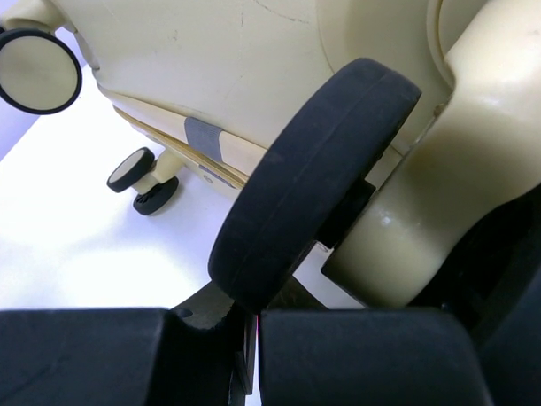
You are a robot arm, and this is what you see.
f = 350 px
Along the viewing direction, how far away is the spot at (147, 292) in centimetres?
=> 30.7
How far apart are the spot at (58, 335) and the spot at (147, 292) in real space, point to point in centimetres?
=> 29.4
What is the distance between the camera and the spot at (111, 382) in centimetres?
=> 3.1
Find the depth of the spot at (345, 331). Report lengths in centimetres.
=> 3.3
From where the camera is, is the spot at (88, 97) the more distant one compared to the spot at (197, 249)? Write 1 for yes and 0 for no.
=> 1
Depth reading at the spot at (165, 389) in centimetres?
=> 3.5
i need the depth for the spot at (58, 335)
Report lengths in centimetres.
=> 3.4
